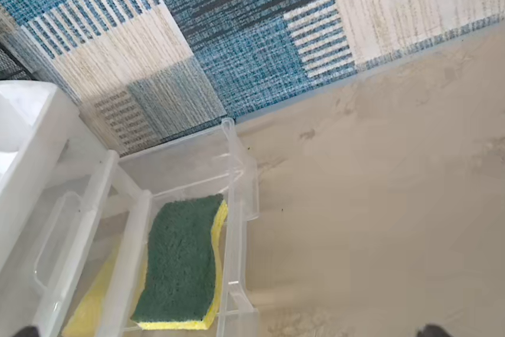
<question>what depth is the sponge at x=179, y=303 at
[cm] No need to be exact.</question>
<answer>It's about 32 cm away.</answer>
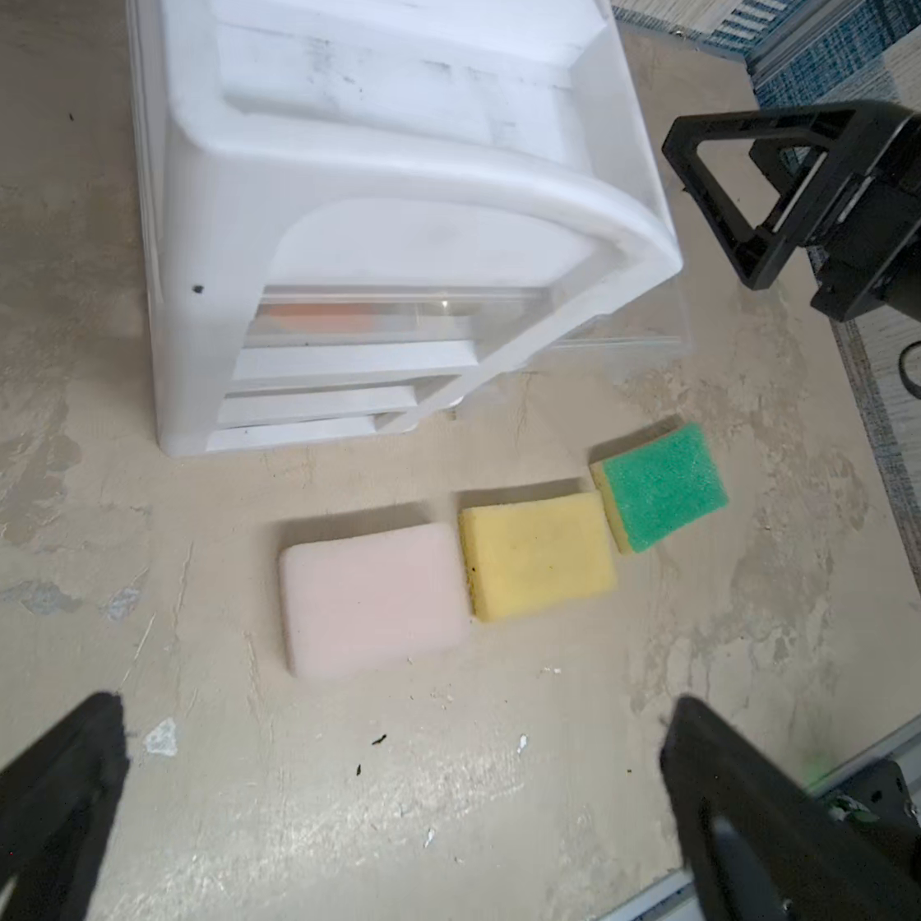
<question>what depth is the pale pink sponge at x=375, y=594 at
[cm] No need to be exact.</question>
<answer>It's about 35 cm away.</answer>
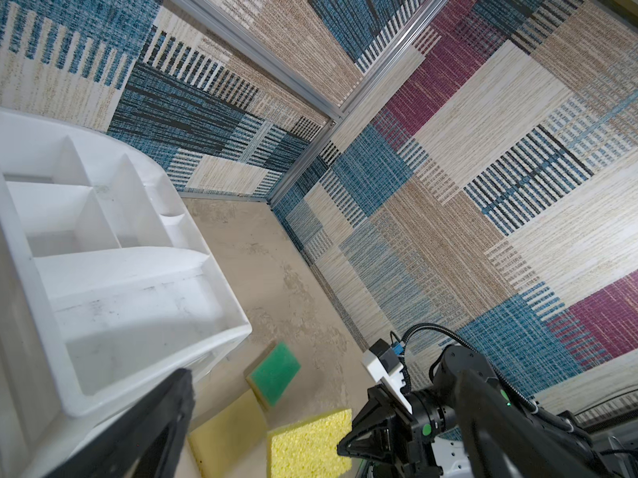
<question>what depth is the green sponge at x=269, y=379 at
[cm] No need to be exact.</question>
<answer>It's about 52 cm away.</answer>
